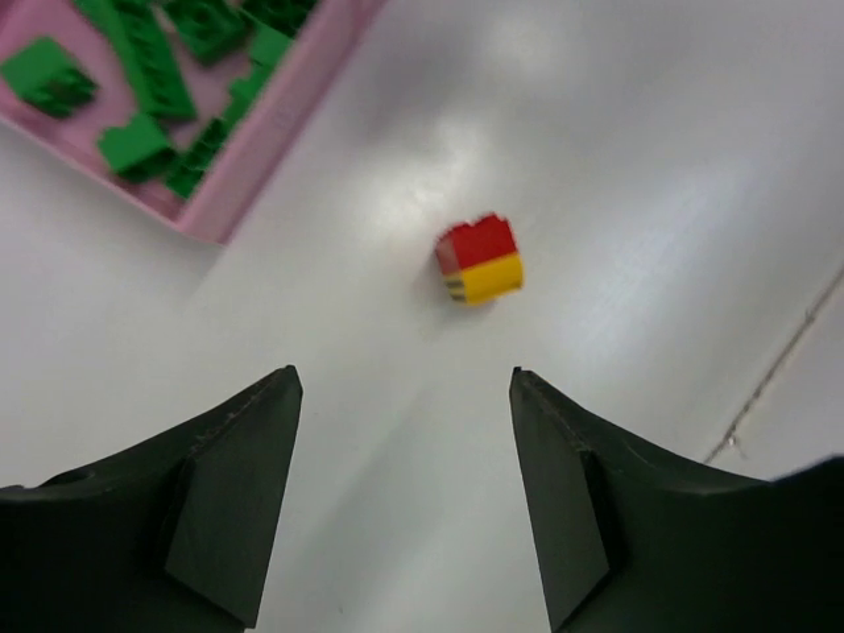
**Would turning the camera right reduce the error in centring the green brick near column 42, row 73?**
no

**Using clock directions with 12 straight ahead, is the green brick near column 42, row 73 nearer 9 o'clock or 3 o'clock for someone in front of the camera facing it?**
3 o'clock

